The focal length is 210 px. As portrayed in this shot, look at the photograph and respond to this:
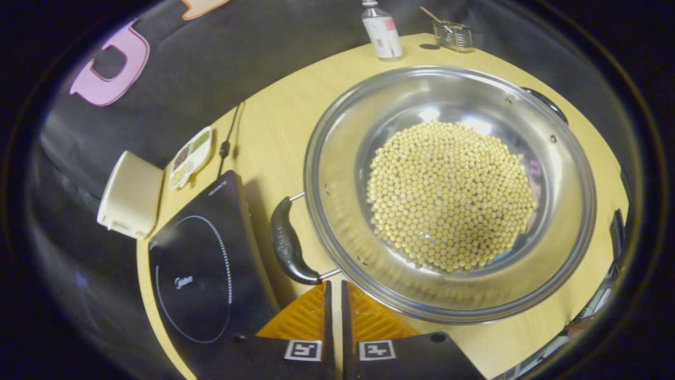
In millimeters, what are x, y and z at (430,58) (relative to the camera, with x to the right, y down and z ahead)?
(204, -333, 324)

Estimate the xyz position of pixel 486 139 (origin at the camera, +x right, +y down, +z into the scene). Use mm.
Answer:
(183, -74, 195)

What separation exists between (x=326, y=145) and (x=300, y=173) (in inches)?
3.63

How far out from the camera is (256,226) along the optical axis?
0.243 meters

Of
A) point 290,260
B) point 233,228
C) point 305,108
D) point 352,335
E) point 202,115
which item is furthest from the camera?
point 202,115

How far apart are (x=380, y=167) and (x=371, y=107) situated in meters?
0.079

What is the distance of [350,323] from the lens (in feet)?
0.274

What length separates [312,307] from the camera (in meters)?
0.100

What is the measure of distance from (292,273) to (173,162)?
52.3 cm

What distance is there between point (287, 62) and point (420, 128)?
40.6 centimetres

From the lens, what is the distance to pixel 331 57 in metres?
0.439

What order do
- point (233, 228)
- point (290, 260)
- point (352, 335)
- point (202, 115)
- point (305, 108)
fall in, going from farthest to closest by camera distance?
point (202, 115), point (305, 108), point (233, 228), point (290, 260), point (352, 335)

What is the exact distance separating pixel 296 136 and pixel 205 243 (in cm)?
21.6

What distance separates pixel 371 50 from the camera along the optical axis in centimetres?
40.6

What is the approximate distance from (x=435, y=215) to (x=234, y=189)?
0.729 ft

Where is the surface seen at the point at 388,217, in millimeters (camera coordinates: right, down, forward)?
(51, 30, 197)

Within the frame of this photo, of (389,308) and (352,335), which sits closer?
(352,335)

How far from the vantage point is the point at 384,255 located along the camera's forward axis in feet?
0.548

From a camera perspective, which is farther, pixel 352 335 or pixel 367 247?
pixel 367 247

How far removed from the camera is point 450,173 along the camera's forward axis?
0.195 meters

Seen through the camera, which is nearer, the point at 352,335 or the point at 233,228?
the point at 352,335

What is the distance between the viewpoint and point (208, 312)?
15.1 cm

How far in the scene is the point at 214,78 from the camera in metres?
0.348
